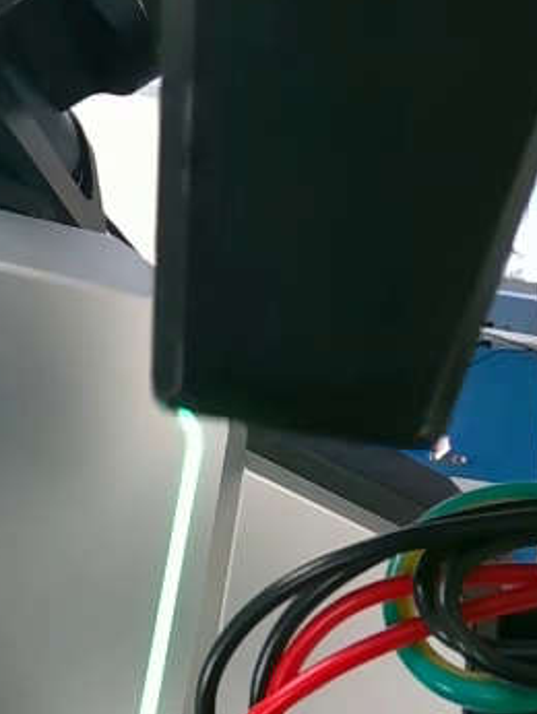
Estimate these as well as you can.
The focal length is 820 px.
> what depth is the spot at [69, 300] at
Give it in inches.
8.6 in.
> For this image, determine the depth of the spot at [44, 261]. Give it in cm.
22.5 cm.
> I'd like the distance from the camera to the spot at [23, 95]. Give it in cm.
31.2 cm.
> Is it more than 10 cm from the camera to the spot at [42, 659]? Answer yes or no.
Yes.
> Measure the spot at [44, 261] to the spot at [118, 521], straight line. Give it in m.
0.075 m.
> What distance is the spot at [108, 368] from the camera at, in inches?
8.5 in.
